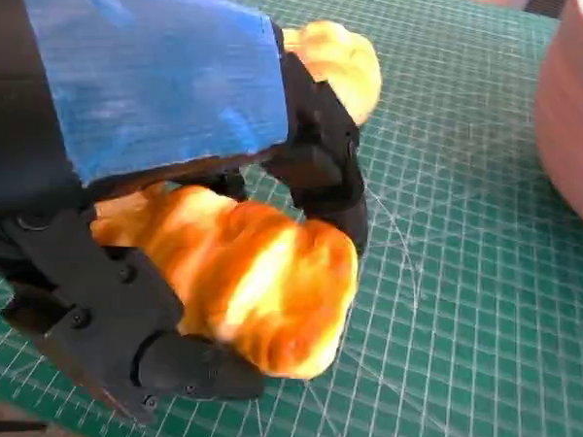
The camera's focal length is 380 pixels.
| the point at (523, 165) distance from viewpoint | 24 cm |
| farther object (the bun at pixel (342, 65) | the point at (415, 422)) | The bun at pixel (342, 65) |
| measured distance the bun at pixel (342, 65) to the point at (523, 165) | 13 cm |
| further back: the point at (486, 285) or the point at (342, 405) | The point at (486, 285) |
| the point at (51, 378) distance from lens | 15 cm |
